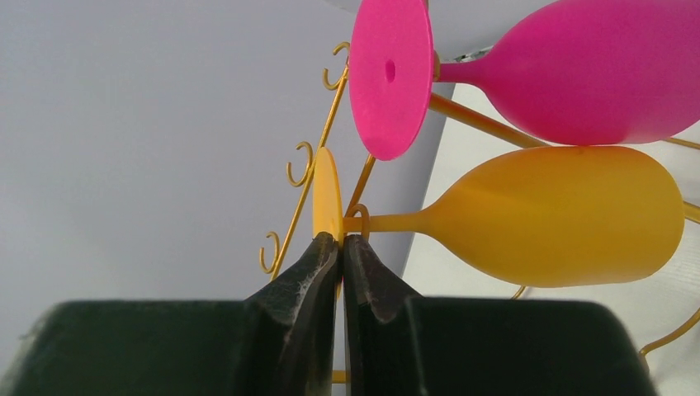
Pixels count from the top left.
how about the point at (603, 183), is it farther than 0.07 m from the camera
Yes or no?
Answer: yes
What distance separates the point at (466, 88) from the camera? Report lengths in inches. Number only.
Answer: 25.7
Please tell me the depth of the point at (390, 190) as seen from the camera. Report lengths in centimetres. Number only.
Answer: 72.9
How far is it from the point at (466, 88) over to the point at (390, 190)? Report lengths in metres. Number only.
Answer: 0.242
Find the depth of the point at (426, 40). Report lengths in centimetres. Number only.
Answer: 11.7
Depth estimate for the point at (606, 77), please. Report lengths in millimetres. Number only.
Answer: 149
